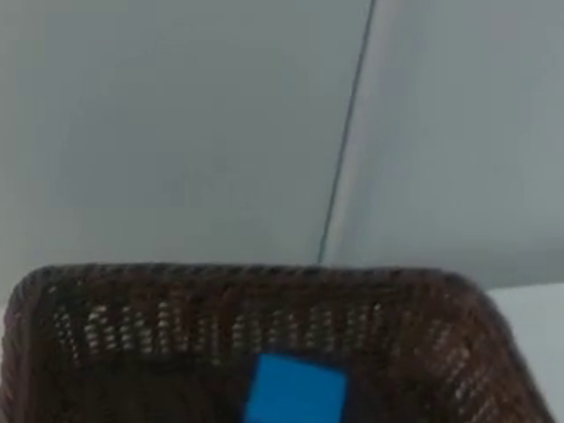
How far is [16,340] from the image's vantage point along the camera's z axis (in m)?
0.57

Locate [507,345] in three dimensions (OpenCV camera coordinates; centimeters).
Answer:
(13.0, 7.8, 63.2)

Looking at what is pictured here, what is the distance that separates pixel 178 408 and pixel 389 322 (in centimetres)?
14.4

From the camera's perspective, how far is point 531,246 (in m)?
0.81

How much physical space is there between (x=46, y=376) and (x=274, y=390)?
13.0cm

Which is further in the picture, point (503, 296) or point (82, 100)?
point (503, 296)

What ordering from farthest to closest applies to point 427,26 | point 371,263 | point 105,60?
point 371,263, point 427,26, point 105,60

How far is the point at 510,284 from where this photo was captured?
0.83m

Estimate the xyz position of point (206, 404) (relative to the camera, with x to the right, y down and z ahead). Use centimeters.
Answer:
(-4.5, 11.5, 63.1)

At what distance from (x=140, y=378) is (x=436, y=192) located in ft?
0.81

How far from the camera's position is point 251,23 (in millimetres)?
618

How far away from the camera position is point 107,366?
64.2 centimetres

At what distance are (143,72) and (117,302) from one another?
0.14 metres

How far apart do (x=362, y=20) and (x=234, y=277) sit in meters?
0.17

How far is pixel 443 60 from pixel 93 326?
27.1cm

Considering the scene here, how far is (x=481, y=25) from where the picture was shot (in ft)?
2.20

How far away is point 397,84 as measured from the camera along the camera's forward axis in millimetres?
680

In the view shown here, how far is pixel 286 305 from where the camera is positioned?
2.140ft

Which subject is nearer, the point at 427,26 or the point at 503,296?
the point at 427,26

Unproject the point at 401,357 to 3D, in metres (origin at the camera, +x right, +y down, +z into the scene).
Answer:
(0.075, 0.092, 0.677)

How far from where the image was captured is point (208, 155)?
0.67 m

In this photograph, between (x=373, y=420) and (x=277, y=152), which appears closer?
(x=373, y=420)

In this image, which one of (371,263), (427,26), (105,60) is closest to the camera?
(105,60)
